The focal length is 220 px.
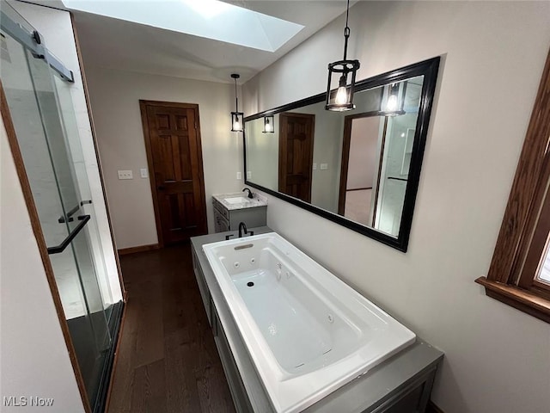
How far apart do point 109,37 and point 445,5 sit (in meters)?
2.41

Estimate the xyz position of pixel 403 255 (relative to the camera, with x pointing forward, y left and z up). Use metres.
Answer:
(1.30, -0.75, -0.28)

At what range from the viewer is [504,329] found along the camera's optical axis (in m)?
0.93

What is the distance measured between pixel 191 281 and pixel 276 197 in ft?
4.56

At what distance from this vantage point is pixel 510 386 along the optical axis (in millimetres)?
934

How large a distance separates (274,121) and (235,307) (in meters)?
2.01

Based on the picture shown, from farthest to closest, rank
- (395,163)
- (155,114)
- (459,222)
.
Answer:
(155,114) → (395,163) → (459,222)

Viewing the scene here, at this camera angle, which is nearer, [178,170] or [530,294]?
[530,294]

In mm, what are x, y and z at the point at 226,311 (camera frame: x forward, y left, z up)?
(1477, 321, -690)

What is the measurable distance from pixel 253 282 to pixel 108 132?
2.55 meters

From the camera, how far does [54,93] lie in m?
1.43

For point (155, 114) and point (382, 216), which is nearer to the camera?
point (382, 216)

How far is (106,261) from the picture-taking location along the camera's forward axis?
2.00 meters

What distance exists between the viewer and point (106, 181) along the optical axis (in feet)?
9.46

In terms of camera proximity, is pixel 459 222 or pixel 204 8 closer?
pixel 459 222

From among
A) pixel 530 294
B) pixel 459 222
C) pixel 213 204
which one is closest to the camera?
pixel 530 294

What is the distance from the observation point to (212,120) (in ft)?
10.7

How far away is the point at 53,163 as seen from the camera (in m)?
1.30

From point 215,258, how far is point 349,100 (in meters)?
1.58

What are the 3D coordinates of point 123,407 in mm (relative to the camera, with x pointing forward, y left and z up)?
(1342, 910, -1204)

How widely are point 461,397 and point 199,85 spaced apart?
12.5 feet

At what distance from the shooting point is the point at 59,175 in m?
1.35

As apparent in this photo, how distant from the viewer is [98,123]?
2.71m
